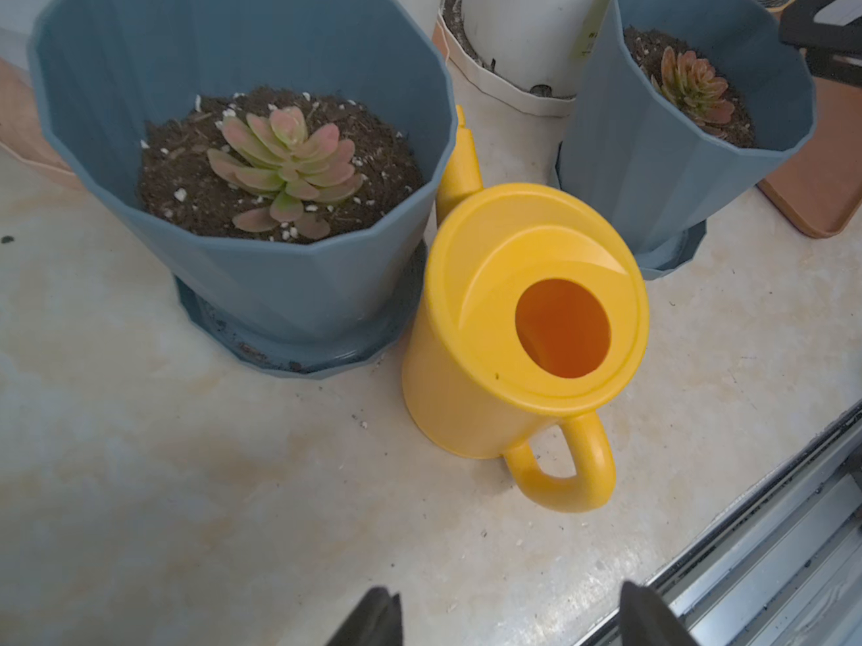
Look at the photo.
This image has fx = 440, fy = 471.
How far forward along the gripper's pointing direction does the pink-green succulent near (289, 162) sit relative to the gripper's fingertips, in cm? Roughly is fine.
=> 14
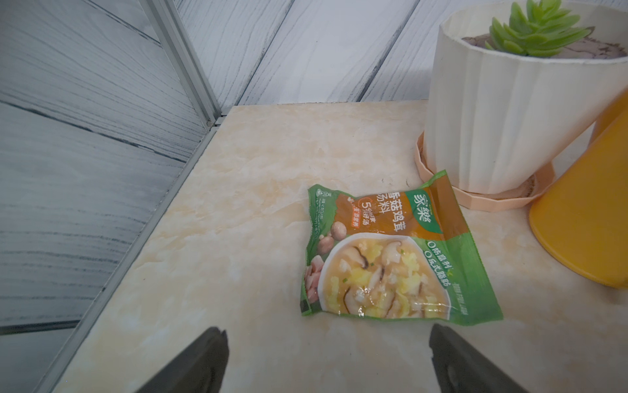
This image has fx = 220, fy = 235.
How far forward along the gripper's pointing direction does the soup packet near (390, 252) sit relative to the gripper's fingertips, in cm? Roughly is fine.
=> 9
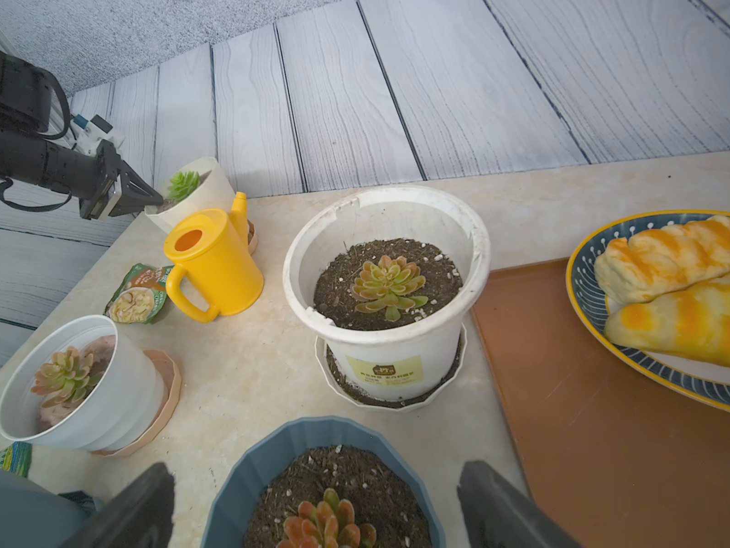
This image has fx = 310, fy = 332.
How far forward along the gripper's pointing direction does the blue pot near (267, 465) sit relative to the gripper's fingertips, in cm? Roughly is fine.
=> 8
